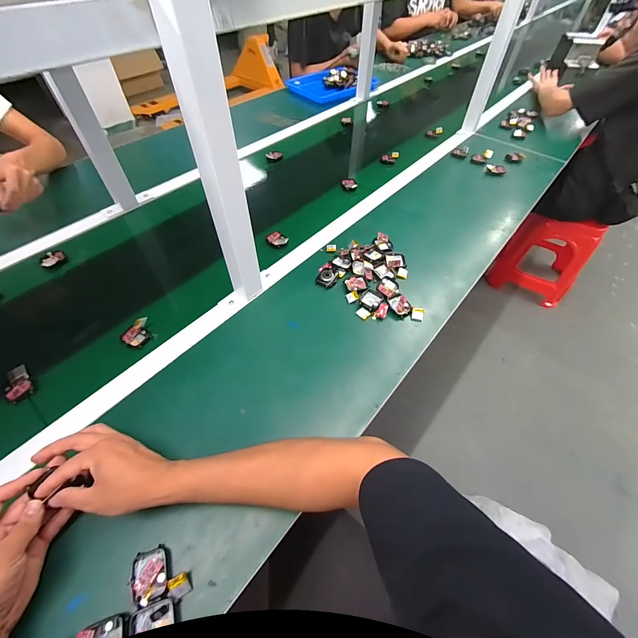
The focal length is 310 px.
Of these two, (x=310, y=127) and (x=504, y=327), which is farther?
(x=504, y=327)

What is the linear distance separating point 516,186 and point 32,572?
118.7 centimetres

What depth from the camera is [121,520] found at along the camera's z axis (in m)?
0.367

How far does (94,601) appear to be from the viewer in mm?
328

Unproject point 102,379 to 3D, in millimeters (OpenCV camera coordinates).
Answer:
(-337, 94, 483)

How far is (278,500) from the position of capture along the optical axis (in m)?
0.332

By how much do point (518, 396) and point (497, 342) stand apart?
0.235 meters

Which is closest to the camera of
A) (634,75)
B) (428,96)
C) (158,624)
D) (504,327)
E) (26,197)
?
(158,624)

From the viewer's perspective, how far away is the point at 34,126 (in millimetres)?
816

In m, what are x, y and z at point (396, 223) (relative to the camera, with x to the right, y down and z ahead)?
(0.188, -0.234, 0.761)

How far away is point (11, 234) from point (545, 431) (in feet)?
5.447

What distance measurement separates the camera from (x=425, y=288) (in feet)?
1.954

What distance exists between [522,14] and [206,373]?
2.710m

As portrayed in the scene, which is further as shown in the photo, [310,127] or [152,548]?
[310,127]

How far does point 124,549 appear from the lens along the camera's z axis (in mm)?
352

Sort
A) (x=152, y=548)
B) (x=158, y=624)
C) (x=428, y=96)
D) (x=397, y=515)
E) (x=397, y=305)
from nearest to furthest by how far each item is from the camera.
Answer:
1. (x=397, y=515)
2. (x=158, y=624)
3. (x=152, y=548)
4. (x=397, y=305)
5. (x=428, y=96)

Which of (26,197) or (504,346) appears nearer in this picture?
(26,197)

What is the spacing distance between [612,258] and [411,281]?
1.549 m

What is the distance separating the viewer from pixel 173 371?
47.7cm

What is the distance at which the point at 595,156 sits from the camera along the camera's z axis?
103.1cm

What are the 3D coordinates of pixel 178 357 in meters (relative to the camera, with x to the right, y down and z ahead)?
(-0.224, 0.061, 0.498)

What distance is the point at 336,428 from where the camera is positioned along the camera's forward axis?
1.597 feet

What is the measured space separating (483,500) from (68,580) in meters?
1.043
